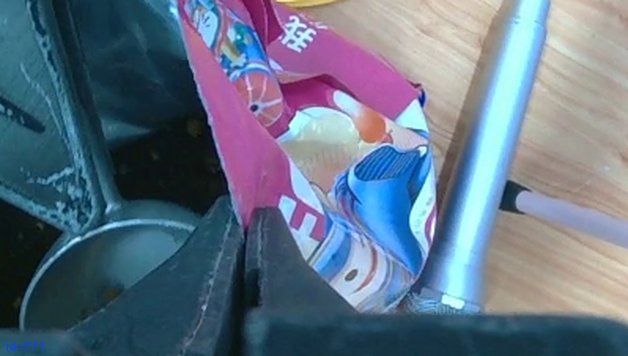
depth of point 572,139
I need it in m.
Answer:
0.461 m
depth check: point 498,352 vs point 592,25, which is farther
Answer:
point 592,25
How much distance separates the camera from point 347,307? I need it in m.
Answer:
0.088 m
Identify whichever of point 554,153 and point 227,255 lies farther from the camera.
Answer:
point 554,153
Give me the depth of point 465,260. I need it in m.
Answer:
0.417 m
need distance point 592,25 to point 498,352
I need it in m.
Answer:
0.478 m
